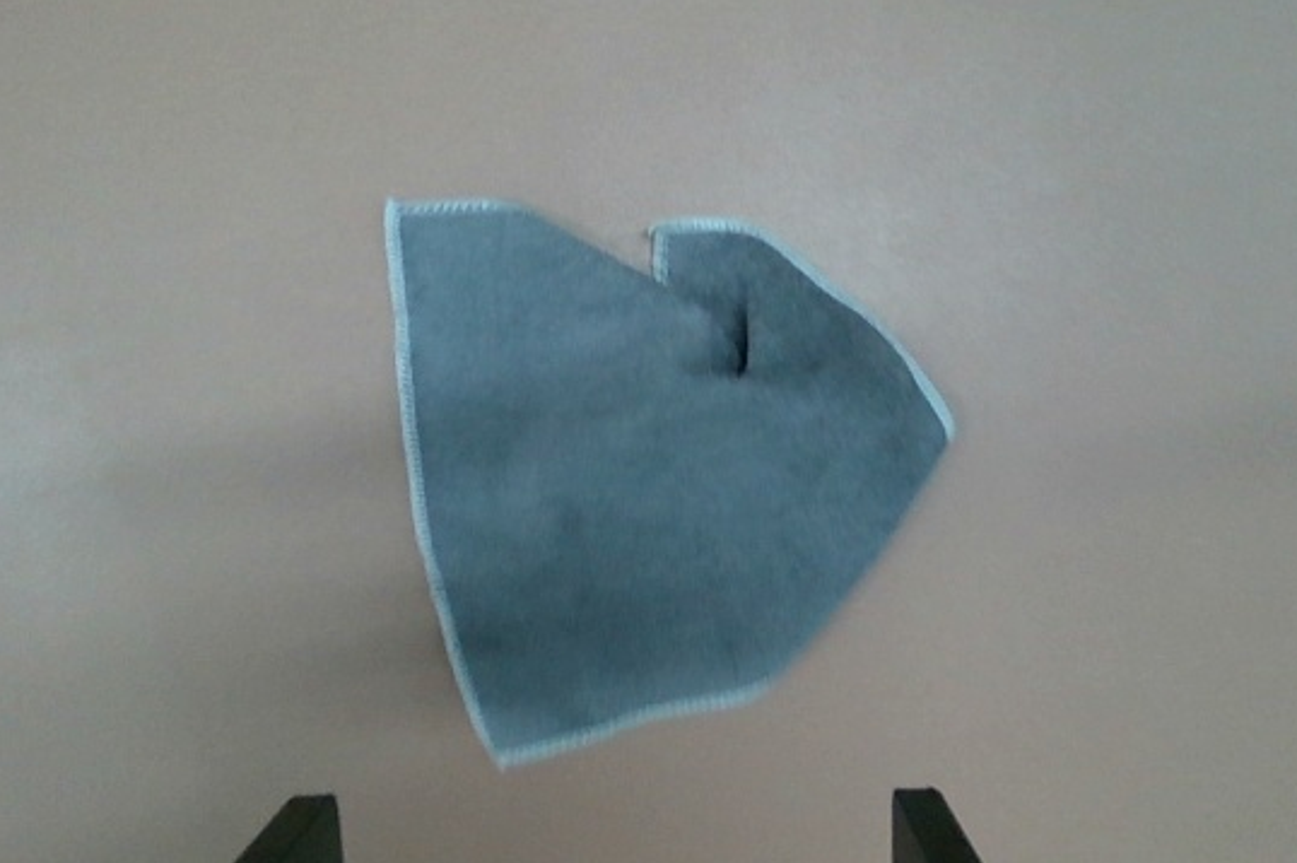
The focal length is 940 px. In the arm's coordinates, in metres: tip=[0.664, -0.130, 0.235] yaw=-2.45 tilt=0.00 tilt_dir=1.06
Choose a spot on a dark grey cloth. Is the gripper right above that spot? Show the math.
Dark grey cloth: pixel (666, 464)
Spot straight below the gripper: (652, 537)
Error right in the picture ≈ 0.007 m
Error up in the picture ≈ 0.032 m
Picture right, in the arm's axes = (cos(yaw), sin(yaw)) = (cos(-2.45), sin(-2.45)) = (-0.770, -0.638)
Picture up, in the arm's axes = (-sin(yaw), cos(yaw)) = (0.638, -0.770)
Move = error right · picture right + error up · picture up = 0.007 · (-0.770, -0.638) + 0.032 · (0.638, -0.770) = (0.015, -0.029) m
Target = tip + move = (0.664, -0.130) + (0.015, -0.029) = (0.679, -0.159) m
Distance to move = √(0.015² + (-0.029)²) = 0.033 m
Lined up (within 0.02 m)? 0.033 ≥ 0.02, so no
